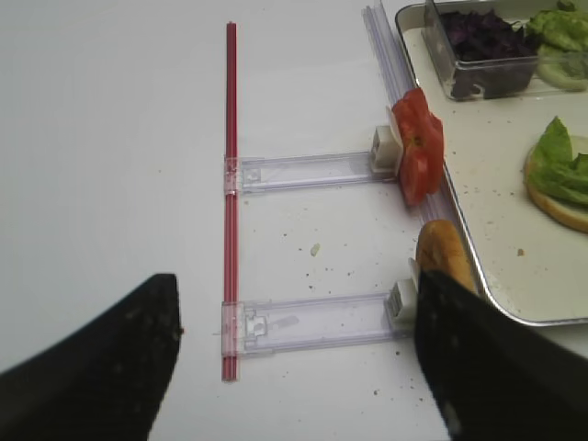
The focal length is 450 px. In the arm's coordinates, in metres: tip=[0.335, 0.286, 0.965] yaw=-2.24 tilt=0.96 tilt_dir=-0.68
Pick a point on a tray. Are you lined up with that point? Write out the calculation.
Tray: pixel (529, 259)
Where the gripper would land, going straight down: (292, 418)
Error right in the image ≈ 0.185 m
Error up in the image ≈ 0.109 m
Image right, in the arm's axes = (cos(yaw), sin(yaw)) = (cos(-2.24), sin(-2.24)) = (-0.620, -0.784)
Image up, in the arm's axes = (-sin(yaw), cos(yaw)) = (0.784, -0.620)
Move = error right · image right + error up · image up = 0.185 · (-0.620, -0.784) + 0.109 · (0.784, -0.620) = (-0.029, -0.213) m
Target = tip + move = (0.335, 0.286) + (-0.029, -0.213) = (0.306, 0.073) m
Distance to move = √((-0.029)² + (-0.213)²) = 0.215 m
Lined up (within 0.02 m)? 0.215 ≥ 0.02, so no
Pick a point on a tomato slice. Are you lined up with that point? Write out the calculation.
Tomato slice: pixel (413, 169)
Where the gripper would land, going straight down: (292, 418)
Error right in the image ≈ 0.096 m
Error up in the image ≈ 0.168 m
Image right, in the arm's axes = (cos(yaw), sin(yaw)) = (cos(-2.24), sin(-2.24)) = (-0.620, -0.784)
Image up, in the arm's axes = (-sin(yaw), cos(yaw)) = (0.784, -0.620)
Move = error right · image right + error up · image up = 0.096 · (-0.620, -0.784) + 0.168 · (0.784, -0.620) = (0.072, -0.179) m
Target = tip + move = (0.335, 0.286) + (0.072, -0.179) = (0.407, 0.107) m
Distance to move = √(0.072² + (-0.179)²) = 0.193 m
Lined up (within 0.02 m)? 0.193 ≥ 0.02, so no
